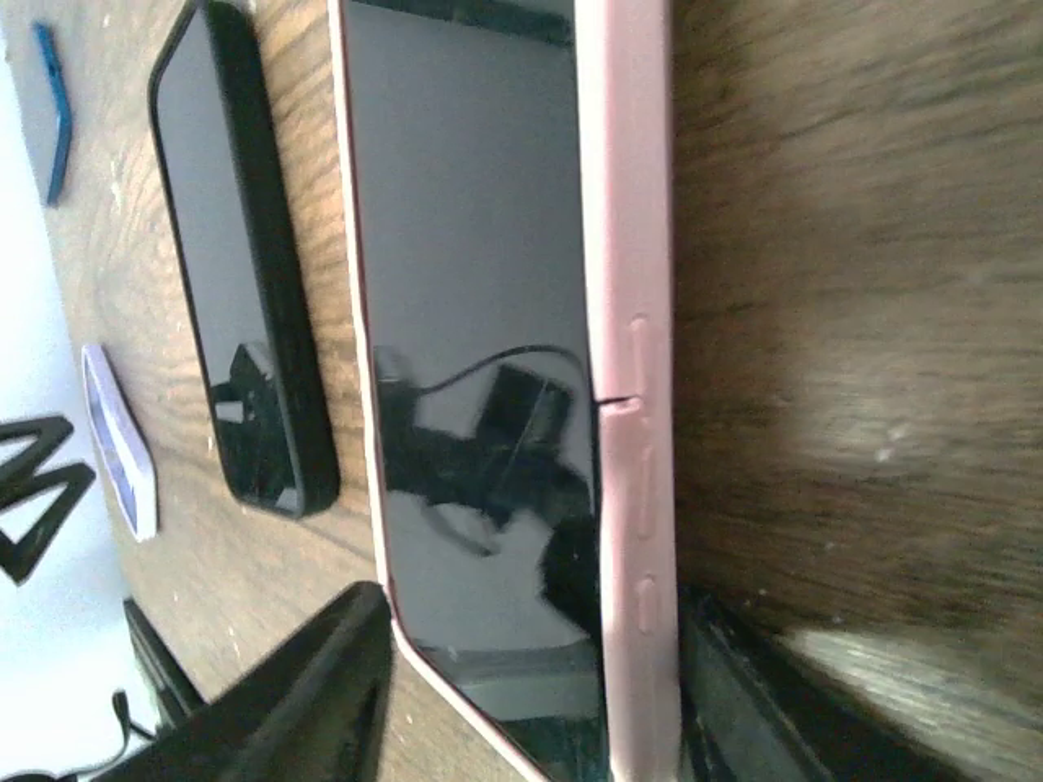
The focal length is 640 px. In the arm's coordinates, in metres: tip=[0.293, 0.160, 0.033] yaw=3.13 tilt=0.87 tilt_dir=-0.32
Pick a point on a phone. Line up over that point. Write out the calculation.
Phone: pixel (506, 129)
Spot straight below the gripper: (536, 616)
Offset right in the picture ≈ -0.006 m
Offset up in the picture ≈ 0.070 m
Picture right, in the arm's axes = (cos(yaw), sin(yaw)) = (cos(3.13), sin(3.13)) = (-1.000, 0.012)
Picture up, in the arm's axes = (-sin(yaw), cos(yaw)) = (-0.012, -1.000)
Move = offset right × picture right + offset up × picture up = -0.006 × (-1.000, 0.012) + 0.070 × (-0.012, -1.000) = (0.005, -0.070) m
Target = tip + move = (0.293, 0.160) + (0.005, -0.070) = (0.298, 0.090) m
Length of the move = √(0.005² + (-0.070)²) = 0.070 m
Already lined up (within 0.02 m)? 0.070 ≥ 0.02, so no
